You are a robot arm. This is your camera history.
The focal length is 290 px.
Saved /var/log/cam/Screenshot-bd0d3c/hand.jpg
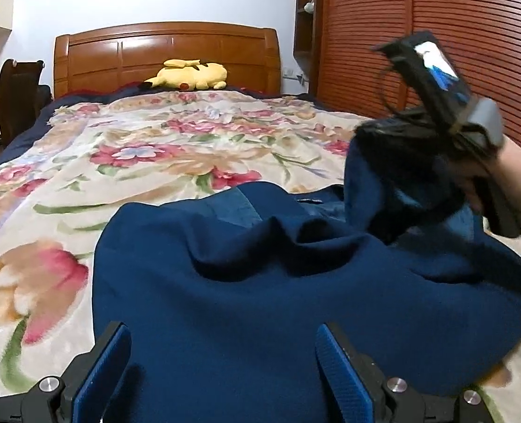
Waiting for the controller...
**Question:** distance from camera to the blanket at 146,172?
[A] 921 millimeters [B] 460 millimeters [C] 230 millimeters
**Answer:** [B]

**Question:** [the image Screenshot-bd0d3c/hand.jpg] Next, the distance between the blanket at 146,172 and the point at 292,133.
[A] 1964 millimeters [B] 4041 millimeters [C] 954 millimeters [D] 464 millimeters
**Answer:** [D]

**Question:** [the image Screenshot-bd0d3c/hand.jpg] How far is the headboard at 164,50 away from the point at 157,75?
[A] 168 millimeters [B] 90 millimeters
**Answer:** [A]

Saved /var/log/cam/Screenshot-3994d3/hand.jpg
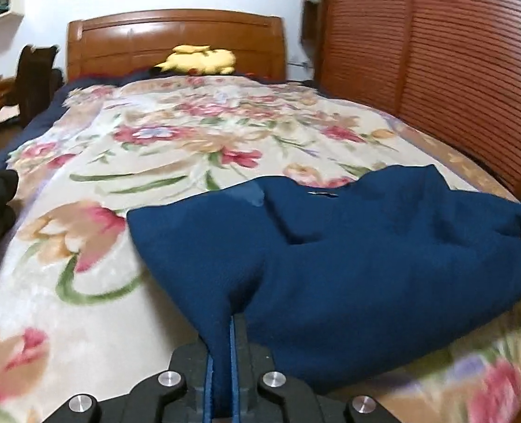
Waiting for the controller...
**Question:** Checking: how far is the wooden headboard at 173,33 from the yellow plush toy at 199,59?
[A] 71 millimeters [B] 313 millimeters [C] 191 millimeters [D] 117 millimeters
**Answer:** [B]

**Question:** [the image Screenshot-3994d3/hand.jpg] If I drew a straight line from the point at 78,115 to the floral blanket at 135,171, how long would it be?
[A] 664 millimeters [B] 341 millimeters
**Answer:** [A]

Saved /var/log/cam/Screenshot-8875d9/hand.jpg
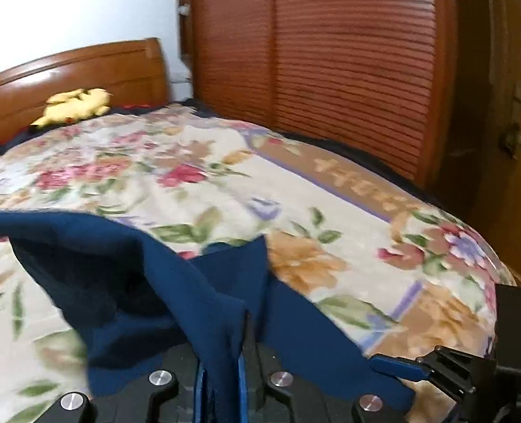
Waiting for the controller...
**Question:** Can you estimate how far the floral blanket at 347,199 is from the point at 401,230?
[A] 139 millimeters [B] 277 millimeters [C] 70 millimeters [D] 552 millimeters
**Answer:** [A]

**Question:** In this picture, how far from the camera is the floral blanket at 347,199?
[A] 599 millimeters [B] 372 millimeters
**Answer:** [A]

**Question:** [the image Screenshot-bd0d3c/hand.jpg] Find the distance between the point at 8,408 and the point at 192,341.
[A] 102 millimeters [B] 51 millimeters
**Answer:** [A]

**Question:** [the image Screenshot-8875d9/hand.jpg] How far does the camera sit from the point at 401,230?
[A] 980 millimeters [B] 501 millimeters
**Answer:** [B]

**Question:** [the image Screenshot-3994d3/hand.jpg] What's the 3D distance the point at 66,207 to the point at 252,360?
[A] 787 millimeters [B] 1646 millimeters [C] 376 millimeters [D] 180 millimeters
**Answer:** [C]

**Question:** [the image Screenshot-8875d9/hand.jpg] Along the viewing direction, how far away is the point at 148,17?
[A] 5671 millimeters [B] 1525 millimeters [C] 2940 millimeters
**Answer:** [B]

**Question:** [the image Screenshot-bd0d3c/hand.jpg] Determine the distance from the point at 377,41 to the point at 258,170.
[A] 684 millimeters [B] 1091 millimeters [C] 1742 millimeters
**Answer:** [B]

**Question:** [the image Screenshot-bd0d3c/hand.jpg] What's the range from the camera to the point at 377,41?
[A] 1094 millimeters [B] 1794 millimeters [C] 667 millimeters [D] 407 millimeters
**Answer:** [A]

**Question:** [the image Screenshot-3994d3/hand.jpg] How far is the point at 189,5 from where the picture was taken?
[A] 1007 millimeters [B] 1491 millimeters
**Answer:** [B]

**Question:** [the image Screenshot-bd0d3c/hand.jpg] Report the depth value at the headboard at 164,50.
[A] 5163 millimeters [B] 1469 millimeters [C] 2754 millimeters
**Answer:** [B]

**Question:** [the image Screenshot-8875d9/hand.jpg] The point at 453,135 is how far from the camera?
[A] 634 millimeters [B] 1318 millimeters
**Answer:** [A]

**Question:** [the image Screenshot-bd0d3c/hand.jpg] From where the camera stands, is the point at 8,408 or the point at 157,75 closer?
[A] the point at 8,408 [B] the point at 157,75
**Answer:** [A]

